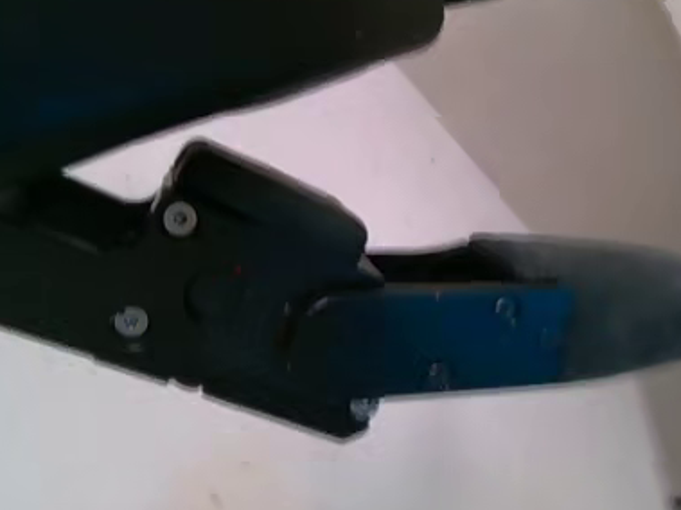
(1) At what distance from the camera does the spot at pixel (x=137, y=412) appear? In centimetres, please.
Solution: Estimated at 27.0 cm.
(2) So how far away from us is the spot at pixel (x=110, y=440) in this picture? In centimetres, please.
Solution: About 25.6 cm from the camera.
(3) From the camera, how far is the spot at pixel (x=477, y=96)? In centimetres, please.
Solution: About 57.4 cm from the camera.
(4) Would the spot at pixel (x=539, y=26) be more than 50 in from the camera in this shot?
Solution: No.
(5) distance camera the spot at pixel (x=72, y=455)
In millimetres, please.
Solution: 241 mm or so.
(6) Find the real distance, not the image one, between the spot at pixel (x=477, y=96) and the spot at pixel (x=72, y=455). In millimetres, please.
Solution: Approximately 436 mm.
